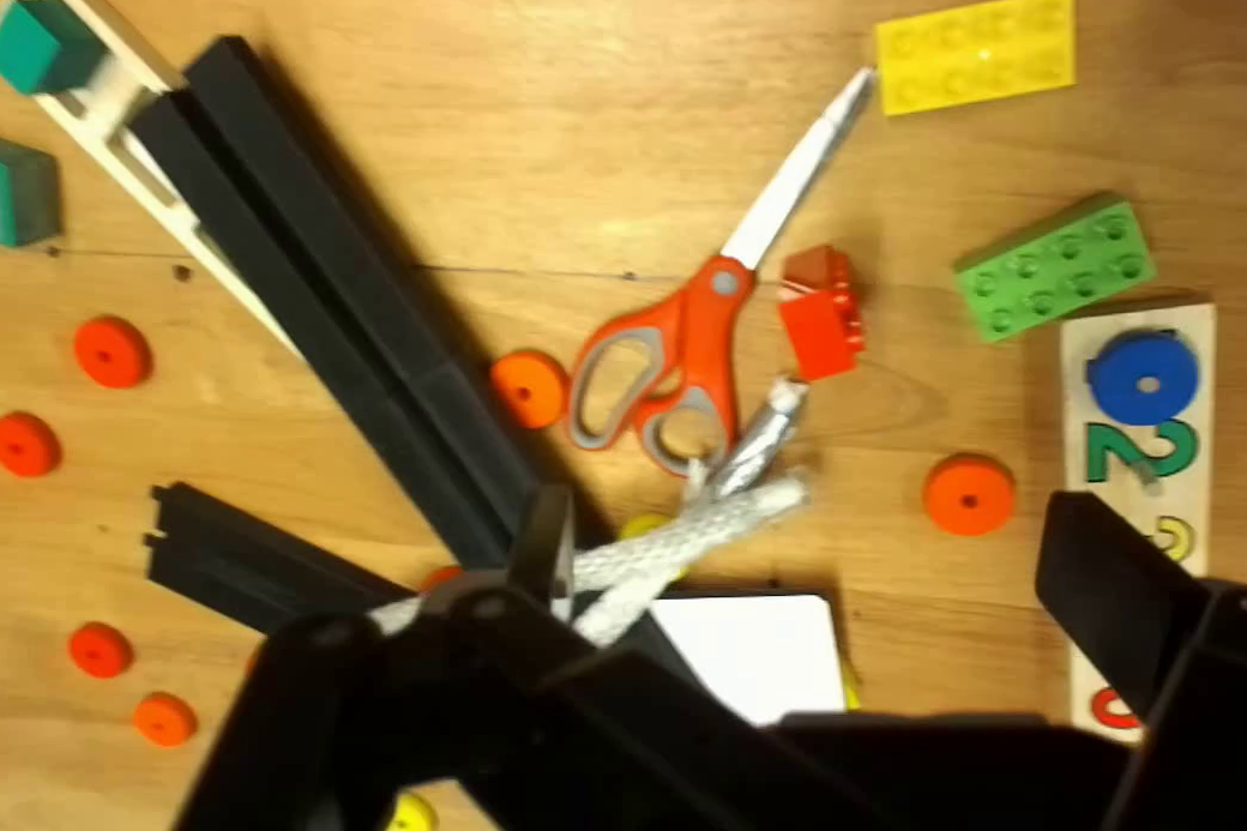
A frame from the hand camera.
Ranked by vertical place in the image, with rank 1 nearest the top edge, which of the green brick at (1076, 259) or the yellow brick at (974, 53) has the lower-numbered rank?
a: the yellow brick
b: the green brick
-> a
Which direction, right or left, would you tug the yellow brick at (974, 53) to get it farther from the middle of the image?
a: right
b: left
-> a
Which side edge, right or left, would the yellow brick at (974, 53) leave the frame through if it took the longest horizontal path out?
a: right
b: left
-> b
